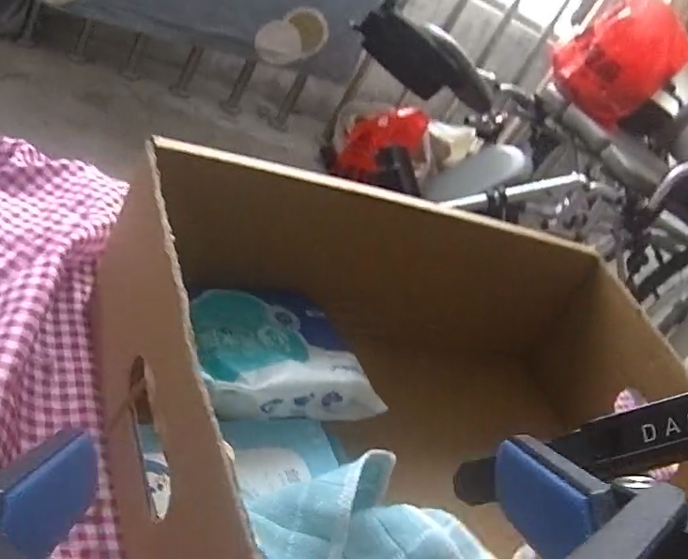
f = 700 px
### Figure out whether point 45,369 or point 352,255 is nearer the camera.
Point 45,369

### How far is point 566,300 from where the picture was taken (cm)? Round it.
52 centimetres

### Find out if point 304,295 is farther than 100 centimetres from the camera
Yes or no?
No

### is point 645,114 behind point 546,408 depth-wise
Yes or no?
Yes

